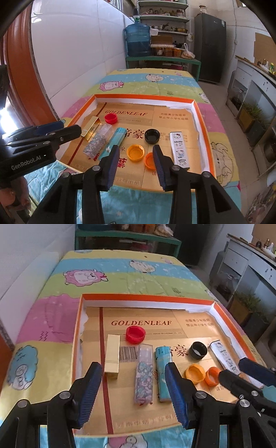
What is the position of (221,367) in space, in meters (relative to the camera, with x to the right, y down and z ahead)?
(0.145, 0.057, 0.235)

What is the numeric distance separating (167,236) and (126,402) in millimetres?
1232

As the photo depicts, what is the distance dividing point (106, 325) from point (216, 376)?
20.2 centimetres

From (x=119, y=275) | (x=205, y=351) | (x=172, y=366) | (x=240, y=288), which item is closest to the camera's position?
(x=172, y=366)

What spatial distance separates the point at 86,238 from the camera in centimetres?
146.4

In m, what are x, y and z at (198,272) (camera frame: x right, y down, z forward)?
(0.960, -0.974, 2.086)

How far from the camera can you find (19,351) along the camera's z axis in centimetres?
18.4

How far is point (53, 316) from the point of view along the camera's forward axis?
0.249 m

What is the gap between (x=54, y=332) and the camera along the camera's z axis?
8.87 inches

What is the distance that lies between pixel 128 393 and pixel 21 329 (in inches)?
8.52

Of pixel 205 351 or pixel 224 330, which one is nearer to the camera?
pixel 205 351

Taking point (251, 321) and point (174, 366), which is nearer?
point (174, 366)

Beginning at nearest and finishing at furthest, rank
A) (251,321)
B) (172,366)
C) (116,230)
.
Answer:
(172,366), (116,230), (251,321)

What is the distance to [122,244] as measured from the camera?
1.575m

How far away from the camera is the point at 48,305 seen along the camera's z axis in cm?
26.7

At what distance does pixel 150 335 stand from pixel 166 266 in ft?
1.256

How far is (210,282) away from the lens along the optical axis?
1.671 m

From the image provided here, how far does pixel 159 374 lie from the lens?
200mm

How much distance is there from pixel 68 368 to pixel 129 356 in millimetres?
90

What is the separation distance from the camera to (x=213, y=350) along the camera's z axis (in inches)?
9.93

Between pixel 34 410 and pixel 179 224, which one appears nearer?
pixel 34 410

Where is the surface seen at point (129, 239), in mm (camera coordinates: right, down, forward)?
(-92, -1183, 1595)

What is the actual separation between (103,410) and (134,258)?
1.722 ft
